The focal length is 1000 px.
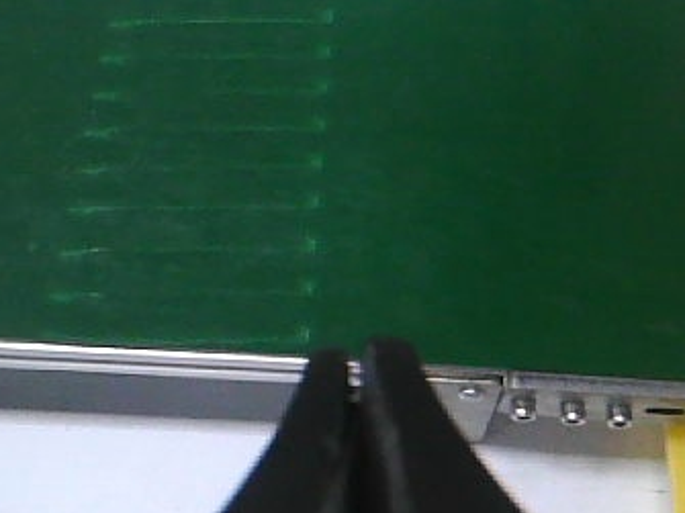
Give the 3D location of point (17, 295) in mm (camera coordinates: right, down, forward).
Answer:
(-99, 11, 313)

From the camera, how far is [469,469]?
0.286 feet

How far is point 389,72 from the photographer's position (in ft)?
1.13

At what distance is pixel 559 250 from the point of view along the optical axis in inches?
12.47

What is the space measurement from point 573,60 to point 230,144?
0.401ft

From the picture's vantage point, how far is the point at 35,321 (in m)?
0.31

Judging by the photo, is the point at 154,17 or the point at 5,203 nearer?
the point at 5,203

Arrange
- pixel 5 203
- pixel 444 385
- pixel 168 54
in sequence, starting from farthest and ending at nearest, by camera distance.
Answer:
pixel 168 54
pixel 5 203
pixel 444 385

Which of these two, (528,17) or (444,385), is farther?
(528,17)

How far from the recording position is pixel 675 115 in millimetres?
335

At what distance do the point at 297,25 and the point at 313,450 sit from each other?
27.8 cm

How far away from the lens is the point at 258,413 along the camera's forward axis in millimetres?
351

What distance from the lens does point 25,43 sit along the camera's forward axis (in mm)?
348

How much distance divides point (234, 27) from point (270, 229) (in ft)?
0.26

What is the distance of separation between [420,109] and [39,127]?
127mm

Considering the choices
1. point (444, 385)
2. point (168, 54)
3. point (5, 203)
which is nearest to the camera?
point (444, 385)

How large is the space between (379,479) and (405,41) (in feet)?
0.90

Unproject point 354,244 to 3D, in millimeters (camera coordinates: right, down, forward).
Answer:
(4, -4, 318)

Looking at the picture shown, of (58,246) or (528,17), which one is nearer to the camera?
(58,246)

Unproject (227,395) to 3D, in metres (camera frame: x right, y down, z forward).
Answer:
(-0.036, 0.044, 0.327)

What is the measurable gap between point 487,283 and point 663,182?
69 millimetres

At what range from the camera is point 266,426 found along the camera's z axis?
36.7cm

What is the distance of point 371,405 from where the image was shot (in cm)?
9.9
